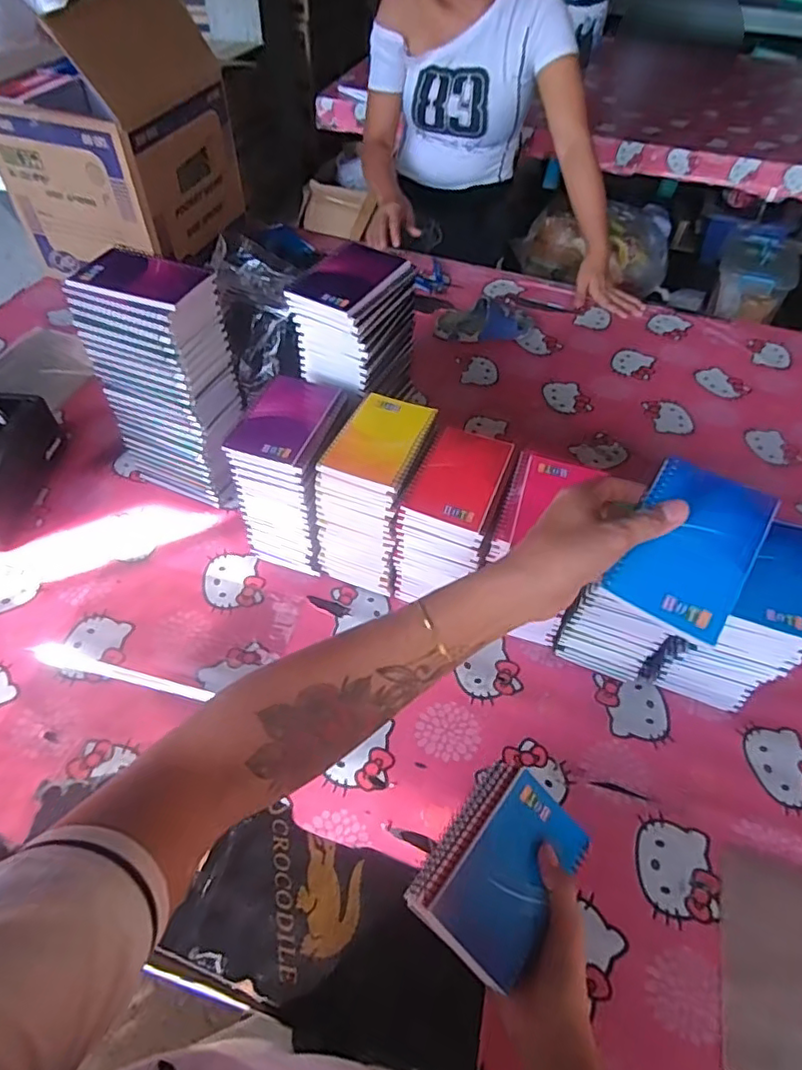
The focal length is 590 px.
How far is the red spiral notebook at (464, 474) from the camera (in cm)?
60.6
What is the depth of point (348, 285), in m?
0.641
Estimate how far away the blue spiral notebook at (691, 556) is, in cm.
41.8
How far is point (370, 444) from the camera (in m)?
0.623
